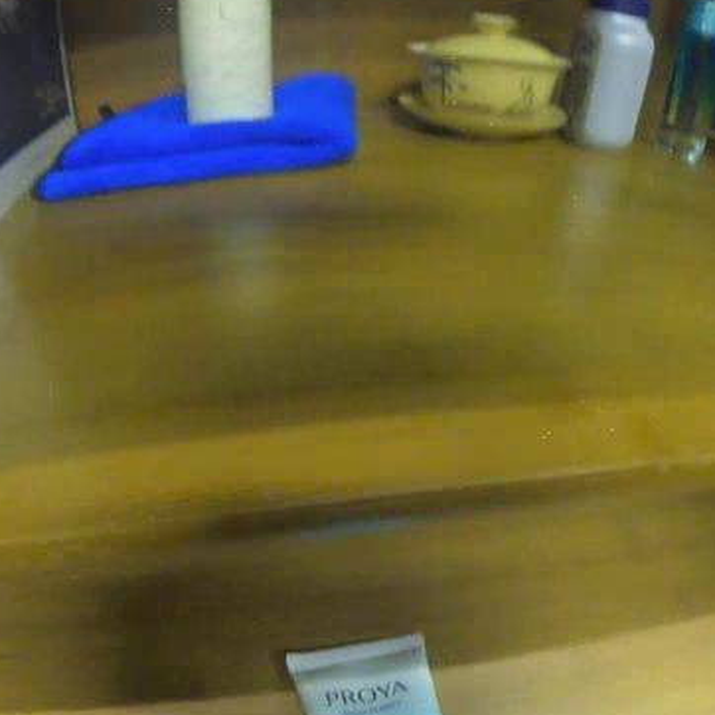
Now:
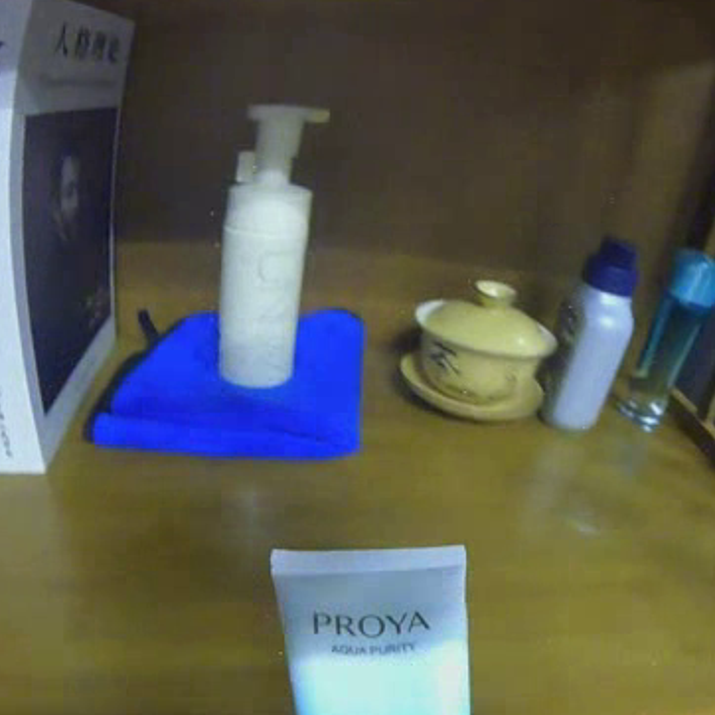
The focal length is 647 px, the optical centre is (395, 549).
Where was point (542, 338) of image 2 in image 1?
[556, 58]
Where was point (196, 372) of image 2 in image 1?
[161, 123]
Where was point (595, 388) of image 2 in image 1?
[625, 103]
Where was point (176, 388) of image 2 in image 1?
[138, 134]
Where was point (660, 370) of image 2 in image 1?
[691, 109]
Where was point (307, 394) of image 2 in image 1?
[290, 114]
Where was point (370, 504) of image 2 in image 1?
[377, 201]
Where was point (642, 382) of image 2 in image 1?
[674, 122]
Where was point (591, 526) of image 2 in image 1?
[654, 221]
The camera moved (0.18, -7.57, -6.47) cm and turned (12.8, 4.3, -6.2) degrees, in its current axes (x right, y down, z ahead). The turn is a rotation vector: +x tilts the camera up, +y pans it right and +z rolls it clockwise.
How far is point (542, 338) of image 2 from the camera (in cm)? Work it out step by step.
In image 1: (556, 58)
Lens distortion: too large to triangulate
Depth by eye ≈ 34.1 cm
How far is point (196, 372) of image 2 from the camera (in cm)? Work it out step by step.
In image 1: (161, 123)
Lens distortion: too large to triangulate
Depth by eye ≈ 32.9 cm
